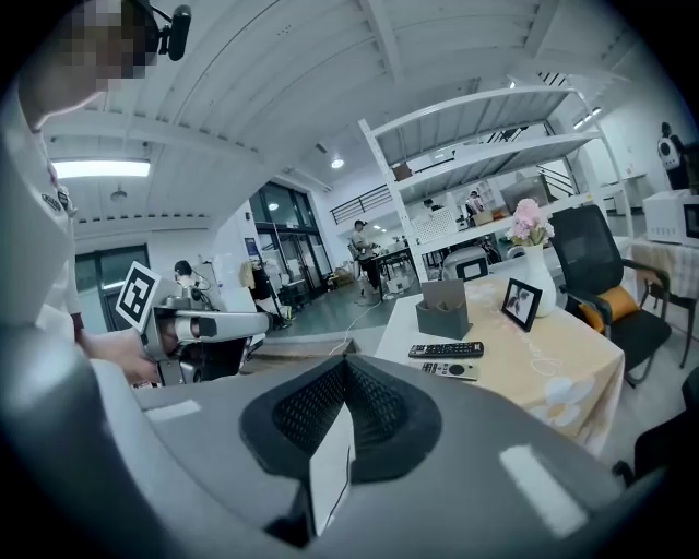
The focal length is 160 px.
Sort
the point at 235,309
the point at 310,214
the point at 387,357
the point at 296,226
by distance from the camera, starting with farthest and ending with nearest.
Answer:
the point at 310,214 → the point at 296,226 → the point at 235,309 → the point at 387,357

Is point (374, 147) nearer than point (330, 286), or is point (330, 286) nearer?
point (374, 147)

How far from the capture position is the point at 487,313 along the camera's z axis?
17.89 inches

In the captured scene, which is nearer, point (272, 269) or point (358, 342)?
point (358, 342)

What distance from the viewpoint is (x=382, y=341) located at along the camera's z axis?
0.587m

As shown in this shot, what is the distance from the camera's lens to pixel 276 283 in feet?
12.491

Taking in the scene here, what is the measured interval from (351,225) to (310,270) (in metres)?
2.447

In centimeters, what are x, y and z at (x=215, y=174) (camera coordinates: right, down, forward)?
(-178.6, -137.7, 170.6)

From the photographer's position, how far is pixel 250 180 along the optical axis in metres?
2.059

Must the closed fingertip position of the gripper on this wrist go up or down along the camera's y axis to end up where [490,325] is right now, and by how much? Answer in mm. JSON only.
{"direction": "down", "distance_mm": 101}

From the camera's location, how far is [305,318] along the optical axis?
10.843ft

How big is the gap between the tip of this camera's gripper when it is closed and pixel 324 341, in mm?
2190

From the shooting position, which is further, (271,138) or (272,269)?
(272,269)

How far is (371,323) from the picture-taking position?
1940mm

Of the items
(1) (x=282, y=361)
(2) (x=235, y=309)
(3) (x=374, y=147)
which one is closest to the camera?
(3) (x=374, y=147)

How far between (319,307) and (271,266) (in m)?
1.472

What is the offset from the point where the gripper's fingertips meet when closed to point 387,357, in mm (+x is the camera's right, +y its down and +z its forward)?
(134, 205, 369)

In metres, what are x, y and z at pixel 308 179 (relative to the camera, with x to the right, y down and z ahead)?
(-1.443, -3.638, 5.751)

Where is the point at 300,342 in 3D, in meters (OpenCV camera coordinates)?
(-0.680, 1.014, 2.330)

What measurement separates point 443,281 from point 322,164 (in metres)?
6.330

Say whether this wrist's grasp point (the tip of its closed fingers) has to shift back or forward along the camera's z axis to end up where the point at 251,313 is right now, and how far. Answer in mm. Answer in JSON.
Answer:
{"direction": "forward", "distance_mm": 60}

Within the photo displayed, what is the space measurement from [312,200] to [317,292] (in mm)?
3717

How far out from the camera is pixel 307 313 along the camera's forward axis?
362.9 cm

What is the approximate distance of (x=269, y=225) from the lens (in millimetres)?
4524

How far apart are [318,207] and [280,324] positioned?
4887mm

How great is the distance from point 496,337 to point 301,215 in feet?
21.168

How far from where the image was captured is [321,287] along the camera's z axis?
18.663 feet
